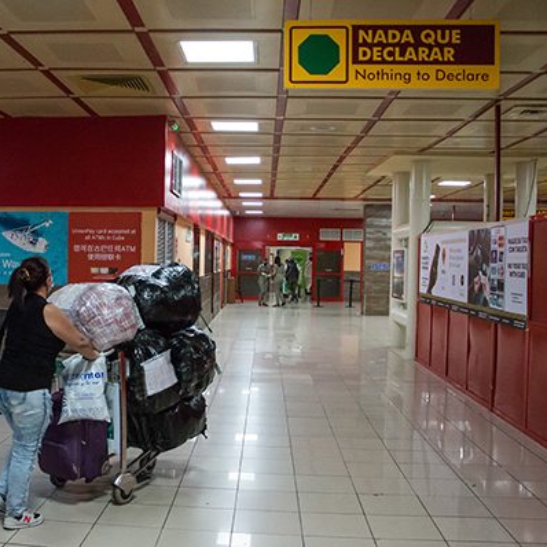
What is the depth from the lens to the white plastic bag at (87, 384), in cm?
311.5
